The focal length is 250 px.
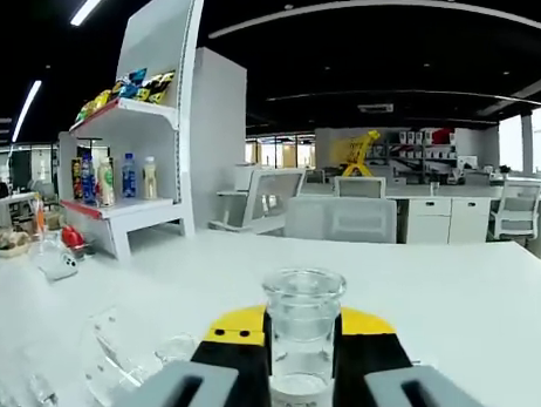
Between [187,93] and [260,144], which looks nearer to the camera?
[187,93]

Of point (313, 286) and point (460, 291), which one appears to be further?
point (460, 291)

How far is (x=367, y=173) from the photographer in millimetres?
2308

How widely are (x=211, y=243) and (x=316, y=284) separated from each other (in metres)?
0.880

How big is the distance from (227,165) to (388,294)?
2957mm

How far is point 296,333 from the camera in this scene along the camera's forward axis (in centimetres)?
9.4

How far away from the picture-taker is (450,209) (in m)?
1.726

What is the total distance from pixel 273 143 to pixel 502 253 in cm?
498.6

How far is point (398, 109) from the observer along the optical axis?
15.624 feet

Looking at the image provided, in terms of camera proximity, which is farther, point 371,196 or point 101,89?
point 101,89

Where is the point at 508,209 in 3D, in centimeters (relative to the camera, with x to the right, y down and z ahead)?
(212.8, 9.7, 146.1)

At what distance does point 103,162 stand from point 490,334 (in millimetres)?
1171

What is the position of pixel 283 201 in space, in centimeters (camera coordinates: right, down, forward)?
(8.5, -1.5, 156.2)

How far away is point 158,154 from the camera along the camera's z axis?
0.992m

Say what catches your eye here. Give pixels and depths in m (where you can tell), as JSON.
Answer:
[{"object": "clear labelled bottle", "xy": [302, 311]}, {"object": "shelf", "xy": [143, 141], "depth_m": 1.019}, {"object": "rack", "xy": [113, 358]}]

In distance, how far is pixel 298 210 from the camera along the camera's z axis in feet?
3.321

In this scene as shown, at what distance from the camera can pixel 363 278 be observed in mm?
587

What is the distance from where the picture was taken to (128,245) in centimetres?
76.3
